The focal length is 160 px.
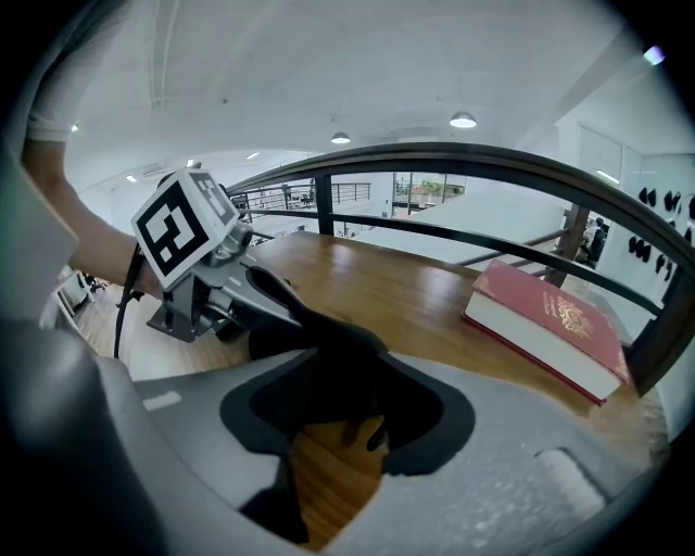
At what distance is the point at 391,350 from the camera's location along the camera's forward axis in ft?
0.594

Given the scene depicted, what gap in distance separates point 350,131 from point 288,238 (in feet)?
16.895

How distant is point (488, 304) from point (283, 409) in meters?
0.246

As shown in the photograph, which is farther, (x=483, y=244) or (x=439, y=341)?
(x=483, y=244)

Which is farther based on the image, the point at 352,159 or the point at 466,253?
the point at 466,253

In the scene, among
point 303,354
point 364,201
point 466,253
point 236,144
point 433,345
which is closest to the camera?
point 303,354

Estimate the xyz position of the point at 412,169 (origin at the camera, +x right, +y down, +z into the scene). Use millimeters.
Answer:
(177, -280, 388)

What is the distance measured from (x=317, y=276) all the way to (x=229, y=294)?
224mm

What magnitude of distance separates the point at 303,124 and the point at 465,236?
4.860 meters

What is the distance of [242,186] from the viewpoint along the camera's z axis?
98.1cm

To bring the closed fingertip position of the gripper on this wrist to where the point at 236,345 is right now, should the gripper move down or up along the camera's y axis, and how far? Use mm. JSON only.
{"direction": "down", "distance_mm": 47}

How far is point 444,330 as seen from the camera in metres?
0.197

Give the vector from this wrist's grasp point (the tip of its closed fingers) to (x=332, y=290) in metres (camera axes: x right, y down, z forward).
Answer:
(-0.018, -0.022, 0.183)

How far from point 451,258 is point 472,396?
6.333ft

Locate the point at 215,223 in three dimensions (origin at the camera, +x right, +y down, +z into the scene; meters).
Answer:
(-0.099, -0.038, 0.102)

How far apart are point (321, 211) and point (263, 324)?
61.1 cm

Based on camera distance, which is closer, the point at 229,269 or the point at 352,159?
the point at 229,269

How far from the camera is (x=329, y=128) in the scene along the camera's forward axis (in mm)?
3701

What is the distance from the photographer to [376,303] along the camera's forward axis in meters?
0.255

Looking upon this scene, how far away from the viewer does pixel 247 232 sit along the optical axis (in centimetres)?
15.2

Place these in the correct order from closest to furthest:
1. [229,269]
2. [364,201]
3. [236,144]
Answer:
[229,269], [236,144], [364,201]

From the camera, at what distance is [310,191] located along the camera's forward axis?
4.947m

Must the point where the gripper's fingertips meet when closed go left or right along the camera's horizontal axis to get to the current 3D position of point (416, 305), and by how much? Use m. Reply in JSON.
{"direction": "right", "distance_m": 0.116}

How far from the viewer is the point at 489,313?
0.177 metres

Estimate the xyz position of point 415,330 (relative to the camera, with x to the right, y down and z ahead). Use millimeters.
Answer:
(91, 77, 204)

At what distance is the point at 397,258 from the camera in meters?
0.390

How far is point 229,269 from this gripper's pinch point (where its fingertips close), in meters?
0.118
